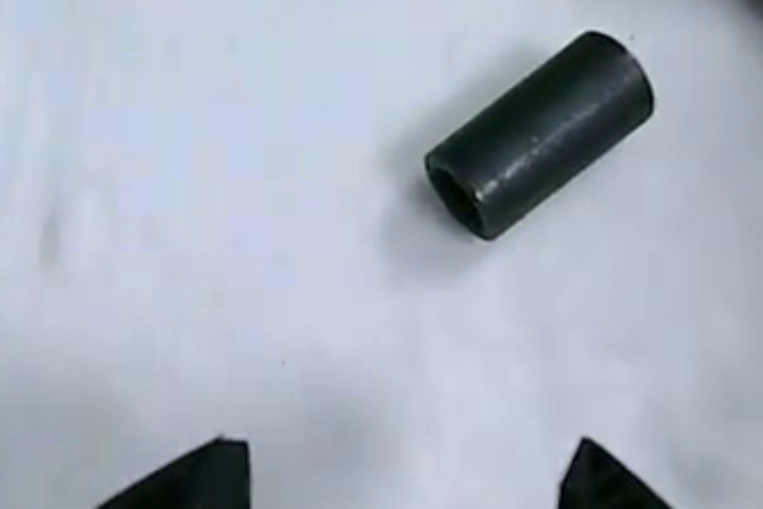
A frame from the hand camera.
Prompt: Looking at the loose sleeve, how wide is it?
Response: The loose sleeve is approximately 2 centimeters in width.

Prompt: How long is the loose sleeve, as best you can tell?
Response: The object referred to as the loose sleeve is roughly 4 centimeters long.

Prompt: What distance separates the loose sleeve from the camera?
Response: Relative to the camera, the loose sleeve sits at a depth of 16 centimeters.

